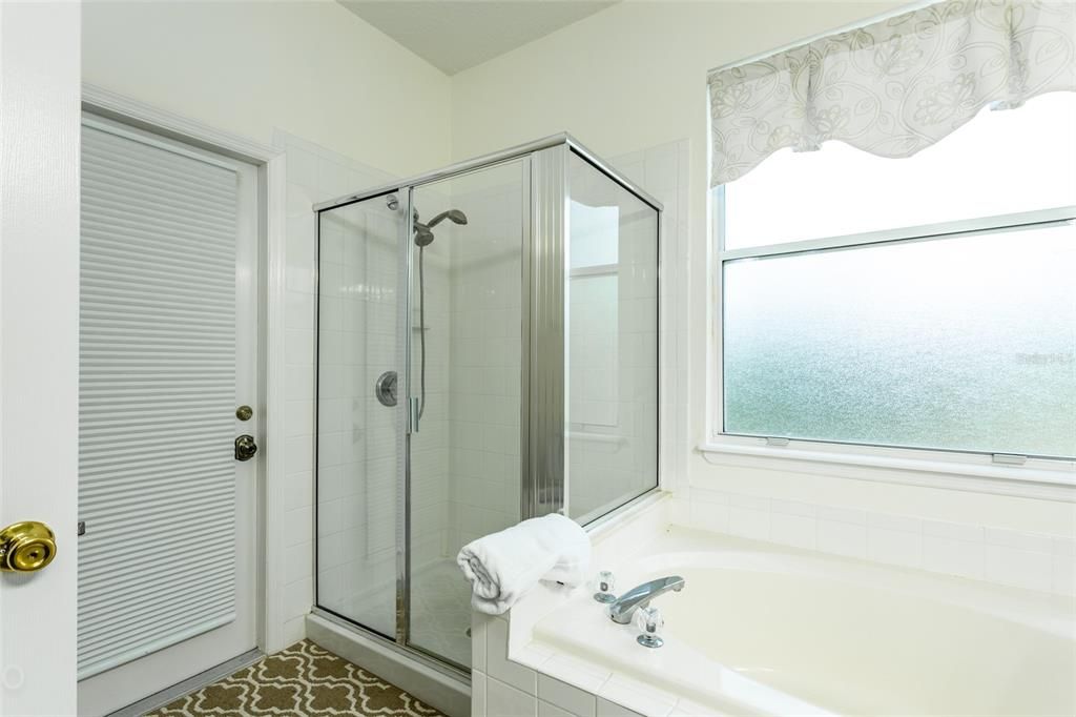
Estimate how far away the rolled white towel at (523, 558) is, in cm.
123.4
